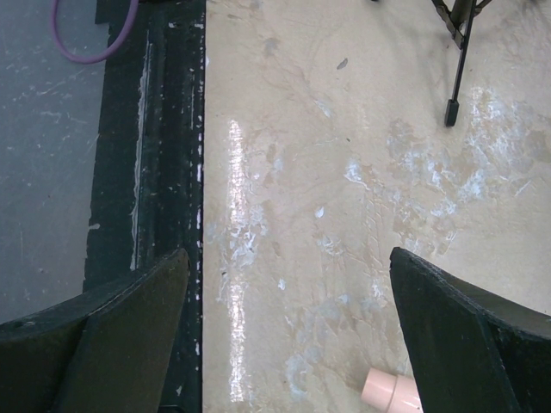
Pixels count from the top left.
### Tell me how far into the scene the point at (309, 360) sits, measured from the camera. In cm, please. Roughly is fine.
Approx. 30 cm.

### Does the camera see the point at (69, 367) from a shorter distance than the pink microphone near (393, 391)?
Yes.

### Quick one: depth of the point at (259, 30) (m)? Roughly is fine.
Approx. 0.39 m.

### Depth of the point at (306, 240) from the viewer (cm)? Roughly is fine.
Approx. 33 cm.

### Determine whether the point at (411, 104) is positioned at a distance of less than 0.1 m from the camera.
No.

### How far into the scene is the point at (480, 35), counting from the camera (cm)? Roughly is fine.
Approx. 34 cm.

